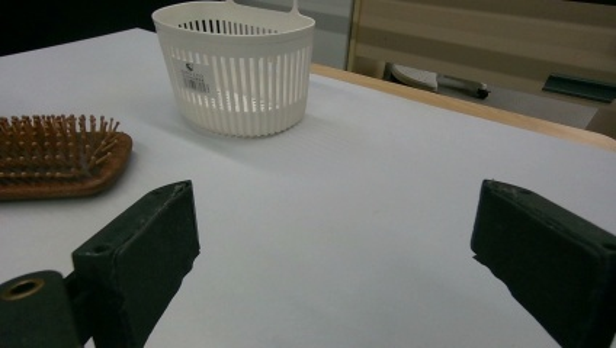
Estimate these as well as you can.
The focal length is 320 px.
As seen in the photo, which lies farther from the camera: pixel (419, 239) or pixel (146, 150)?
pixel (146, 150)

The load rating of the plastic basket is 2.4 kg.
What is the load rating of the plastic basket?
2.4 kg

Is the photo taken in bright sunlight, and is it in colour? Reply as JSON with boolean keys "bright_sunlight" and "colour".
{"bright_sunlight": false, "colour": true}

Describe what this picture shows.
A white plastic basket and a brown hairbrush sit on a pale tabletop, with two dark gripper fingers reaching in from the lower left and right.

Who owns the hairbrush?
Can't tell from the photo.

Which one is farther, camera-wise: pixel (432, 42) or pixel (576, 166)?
The farther one is pixel (432, 42).

